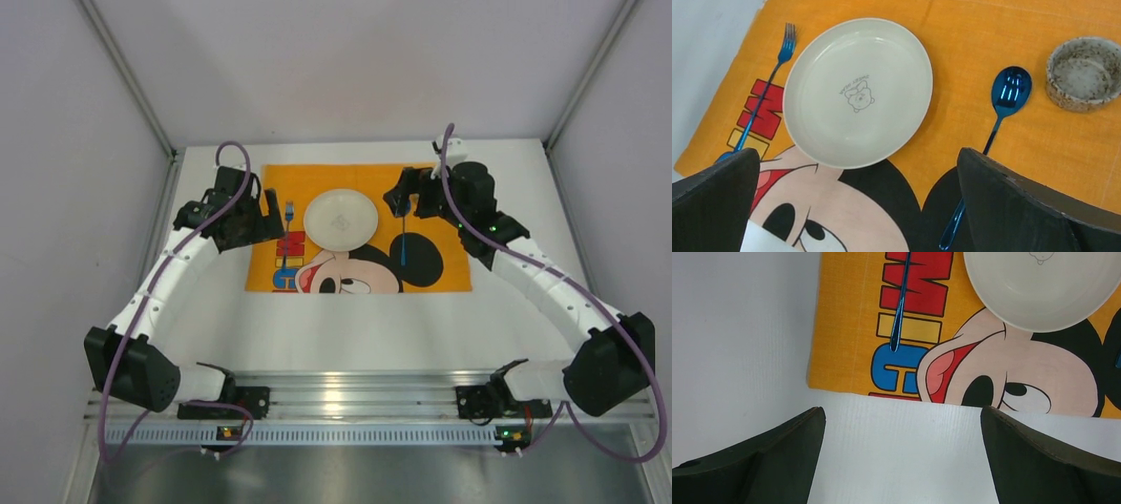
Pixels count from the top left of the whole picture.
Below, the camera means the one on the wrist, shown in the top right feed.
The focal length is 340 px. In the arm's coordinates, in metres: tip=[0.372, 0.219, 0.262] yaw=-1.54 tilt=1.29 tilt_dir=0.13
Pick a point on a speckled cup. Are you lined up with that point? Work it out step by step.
Speckled cup: pixel (1088, 72)
Spot straight below the gripper: (934, 213)
Error right in the picture ≈ 0.176 m
Error up in the picture ≈ 0.134 m
Picture right, in the arm's axes = (cos(yaw), sin(yaw)) = (cos(-1.54), sin(-1.54)) = (0.031, -1.000)
Picture up, in the arm's axes = (-sin(yaw), cos(yaw)) = (1.000, 0.031)
Move = error right * picture right + error up * picture up = 0.176 * (0.031, -1.000) + 0.134 * (1.000, 0.031) = (0.139, -0.172) m
Target = tip + move = (0.372, 0.219) + (0.139, -0.172) = (0.511, 0.047) m
Distance to move = sqrt(0.139^2 + (-0.172)^2) = 0.221 m
Lined up (within 0.02 m)? 0.221 >= 0.02, so no
